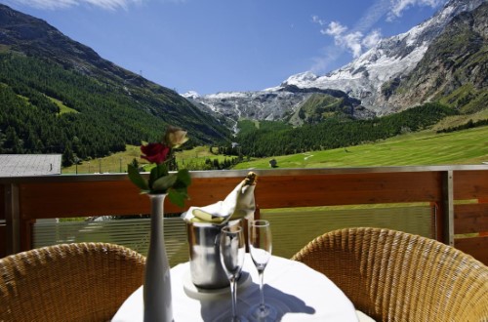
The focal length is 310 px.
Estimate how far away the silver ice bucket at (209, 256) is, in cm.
96.2
